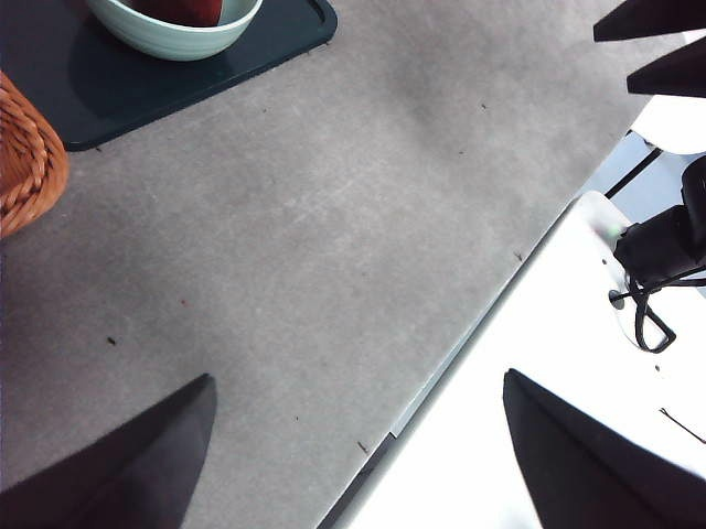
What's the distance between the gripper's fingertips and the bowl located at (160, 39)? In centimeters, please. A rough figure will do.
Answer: ~28 cm.
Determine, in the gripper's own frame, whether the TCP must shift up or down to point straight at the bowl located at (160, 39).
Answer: Up.
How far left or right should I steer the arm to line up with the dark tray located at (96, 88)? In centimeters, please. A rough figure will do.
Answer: 17 cm left.
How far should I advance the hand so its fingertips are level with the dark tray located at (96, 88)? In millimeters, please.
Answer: ~234 mm.
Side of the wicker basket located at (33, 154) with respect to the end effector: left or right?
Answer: Left.
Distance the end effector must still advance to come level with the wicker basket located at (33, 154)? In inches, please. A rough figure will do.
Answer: ~5 in.
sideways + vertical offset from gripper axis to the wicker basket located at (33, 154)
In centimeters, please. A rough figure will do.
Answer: 15 cm left, 4 cm up.
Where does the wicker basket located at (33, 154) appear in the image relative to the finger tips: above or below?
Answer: Above.
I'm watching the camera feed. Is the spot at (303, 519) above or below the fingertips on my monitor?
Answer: Below.
